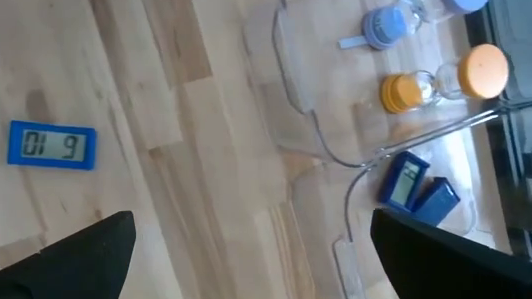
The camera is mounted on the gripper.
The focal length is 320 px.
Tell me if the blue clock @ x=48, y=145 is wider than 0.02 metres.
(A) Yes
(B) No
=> (A) Yes
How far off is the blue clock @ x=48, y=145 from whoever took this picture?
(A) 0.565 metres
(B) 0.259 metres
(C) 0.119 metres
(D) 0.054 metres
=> (B) 0.259 metres
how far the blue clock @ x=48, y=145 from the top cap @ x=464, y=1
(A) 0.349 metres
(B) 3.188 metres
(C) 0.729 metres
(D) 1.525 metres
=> (A) 0.349 metres
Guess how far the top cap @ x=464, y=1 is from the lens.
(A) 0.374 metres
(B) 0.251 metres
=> (B) 0.251 metres
